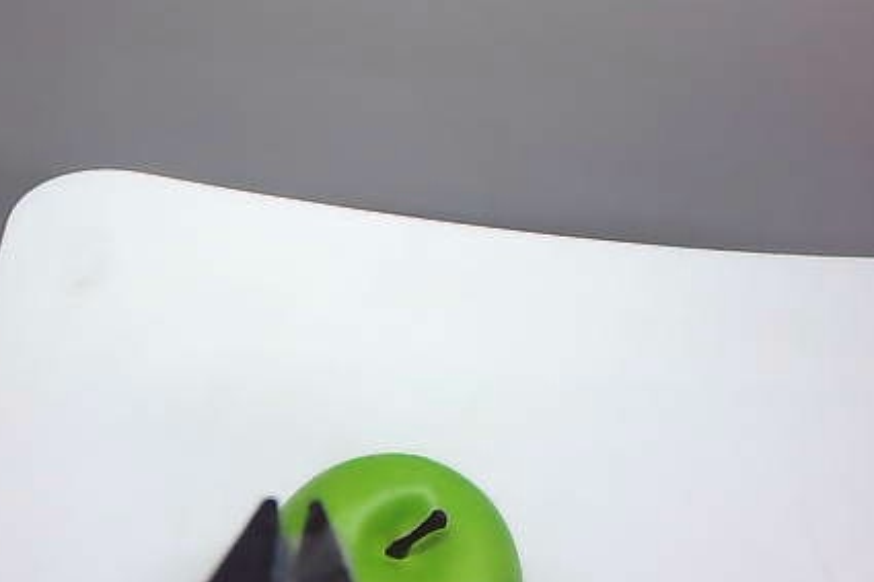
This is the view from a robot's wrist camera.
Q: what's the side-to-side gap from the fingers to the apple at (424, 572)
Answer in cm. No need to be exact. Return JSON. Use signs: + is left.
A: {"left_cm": -2}
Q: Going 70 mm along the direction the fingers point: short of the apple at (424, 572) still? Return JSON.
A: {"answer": true}
